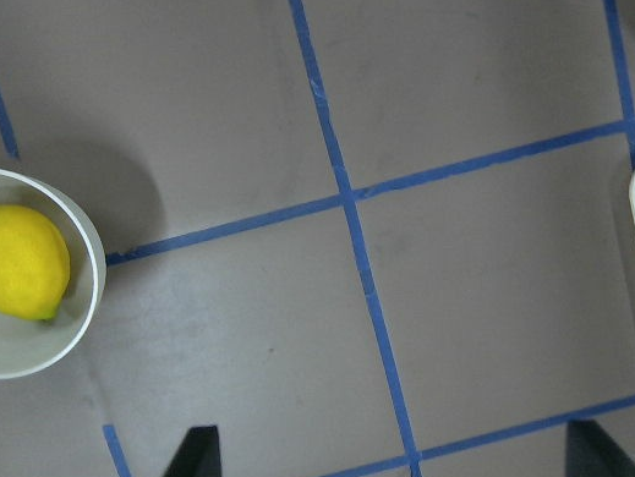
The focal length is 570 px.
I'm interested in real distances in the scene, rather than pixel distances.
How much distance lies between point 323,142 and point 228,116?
7.8cm

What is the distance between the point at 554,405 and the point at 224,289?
1.009 ft

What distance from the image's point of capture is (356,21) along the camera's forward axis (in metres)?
0.437

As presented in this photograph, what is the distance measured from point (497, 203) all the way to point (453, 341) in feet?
0.408

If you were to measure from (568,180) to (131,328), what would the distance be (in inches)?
15.13

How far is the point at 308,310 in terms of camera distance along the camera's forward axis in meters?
0.481

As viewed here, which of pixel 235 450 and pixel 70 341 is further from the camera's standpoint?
pixel 235 450

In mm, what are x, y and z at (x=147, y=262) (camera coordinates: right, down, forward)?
(-140, 20, 476)

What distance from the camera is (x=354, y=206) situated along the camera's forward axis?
464 millimetres

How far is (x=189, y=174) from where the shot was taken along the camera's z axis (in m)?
0.461

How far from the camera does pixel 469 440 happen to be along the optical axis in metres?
0.503

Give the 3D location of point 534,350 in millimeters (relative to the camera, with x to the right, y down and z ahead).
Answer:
(188, 98, 486)

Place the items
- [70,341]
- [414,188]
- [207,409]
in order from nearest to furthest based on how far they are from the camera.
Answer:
1. [70,341]
2. [414,188]
3. [207,409]

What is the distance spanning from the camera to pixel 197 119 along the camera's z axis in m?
0.452

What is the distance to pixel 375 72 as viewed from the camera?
44.4cm

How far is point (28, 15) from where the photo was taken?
17.29 inches

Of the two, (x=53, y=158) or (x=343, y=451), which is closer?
(x=53, y=158)
